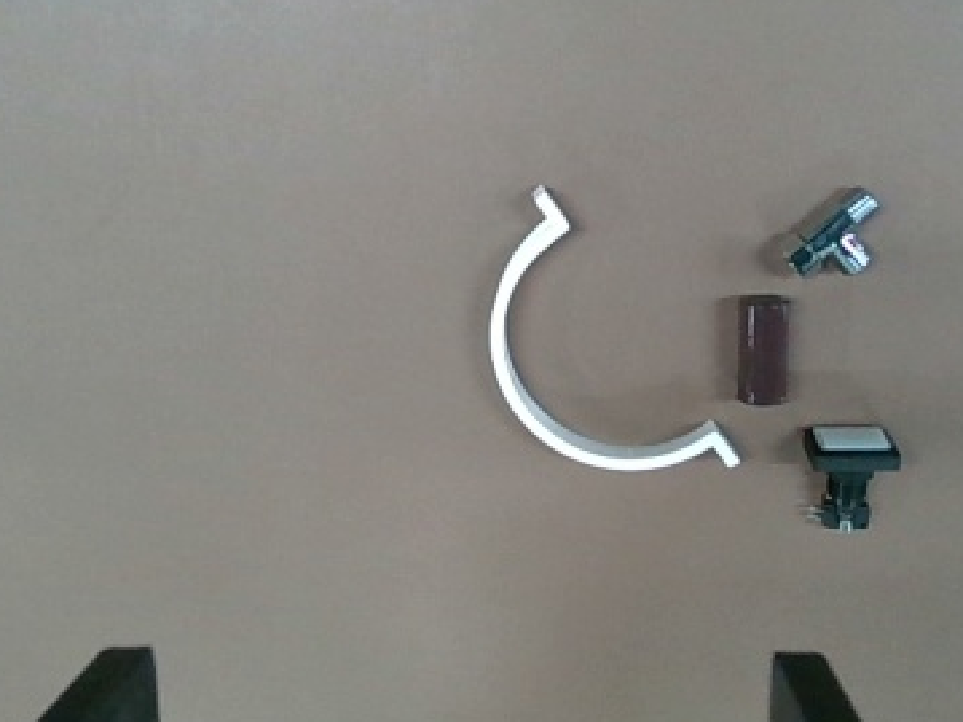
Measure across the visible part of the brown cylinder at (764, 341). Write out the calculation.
Real size ≈ 6.3 cm
Endpoints: (764, 296), (764, 403)
Size in the image = 403 - 296 = 107 px
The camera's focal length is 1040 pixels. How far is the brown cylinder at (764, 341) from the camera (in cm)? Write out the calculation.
Depth = focal length * real size / size in the image = 1040 * 6.3 / 107 = 61.2 cm
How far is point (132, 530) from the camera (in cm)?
67.1
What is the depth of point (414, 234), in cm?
62.0
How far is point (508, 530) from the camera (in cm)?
65.8
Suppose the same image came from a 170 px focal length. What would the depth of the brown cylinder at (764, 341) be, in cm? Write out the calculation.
Depth = focal length * real size / size in the image = 170 * 6.3 / 107 = 10.0 cm
